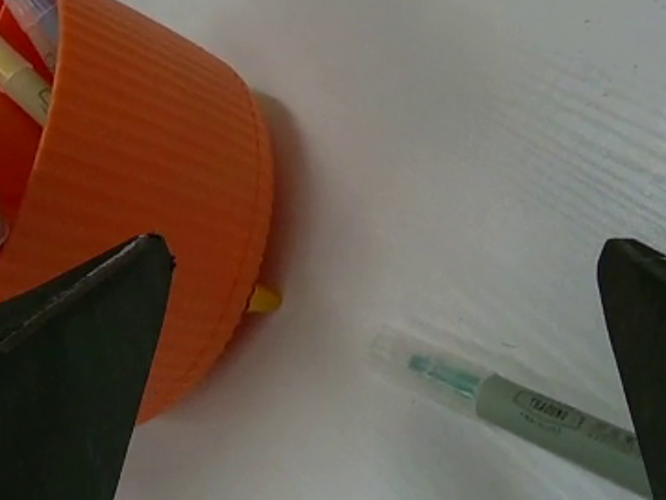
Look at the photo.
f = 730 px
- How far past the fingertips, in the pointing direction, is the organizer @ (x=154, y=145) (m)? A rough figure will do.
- 0.05 metres
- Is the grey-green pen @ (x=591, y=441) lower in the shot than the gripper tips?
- yes
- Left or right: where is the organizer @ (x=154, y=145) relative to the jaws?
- left
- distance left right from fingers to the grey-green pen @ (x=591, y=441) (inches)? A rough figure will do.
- right by 2 inches
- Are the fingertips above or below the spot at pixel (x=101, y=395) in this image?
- above
